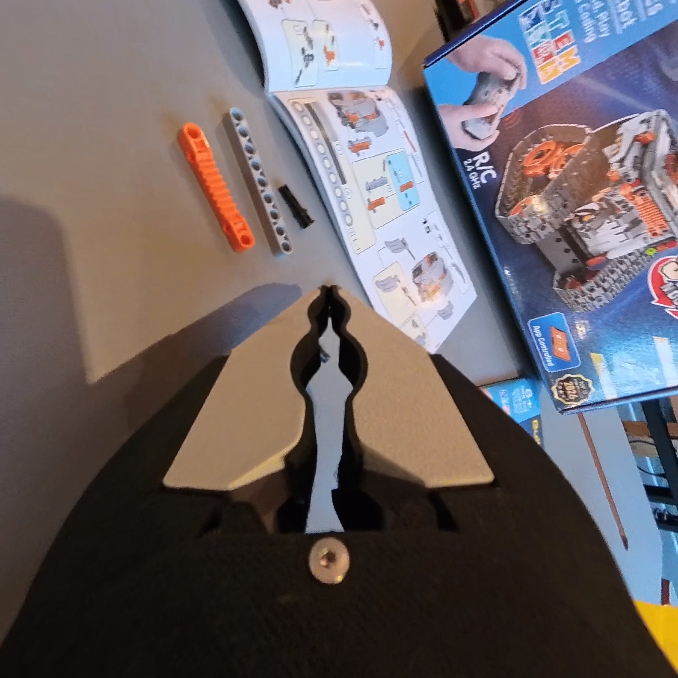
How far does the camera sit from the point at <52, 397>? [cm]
The point at <52, 397> sits about 10.6 cm away.

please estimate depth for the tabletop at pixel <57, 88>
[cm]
Roughly 11.5 cm.

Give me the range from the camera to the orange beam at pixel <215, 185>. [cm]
Approximately 14.4 cm.

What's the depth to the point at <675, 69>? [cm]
Around 21.2 cm.

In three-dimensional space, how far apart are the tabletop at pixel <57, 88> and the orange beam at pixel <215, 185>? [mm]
About 59 mm.

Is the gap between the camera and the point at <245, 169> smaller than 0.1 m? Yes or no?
no

